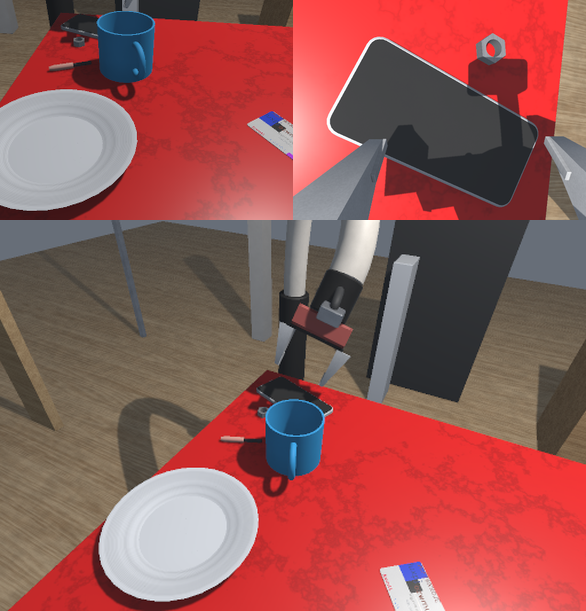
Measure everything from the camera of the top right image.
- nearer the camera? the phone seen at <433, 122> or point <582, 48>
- The phone seen at <433, 122>
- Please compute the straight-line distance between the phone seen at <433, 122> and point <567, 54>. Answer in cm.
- About 130.8 cm
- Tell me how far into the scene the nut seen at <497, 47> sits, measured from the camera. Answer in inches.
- About 7.5 in
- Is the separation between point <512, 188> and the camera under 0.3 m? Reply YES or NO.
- YES
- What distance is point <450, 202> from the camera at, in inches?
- About 7.3 in
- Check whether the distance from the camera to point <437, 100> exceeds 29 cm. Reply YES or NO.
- NO
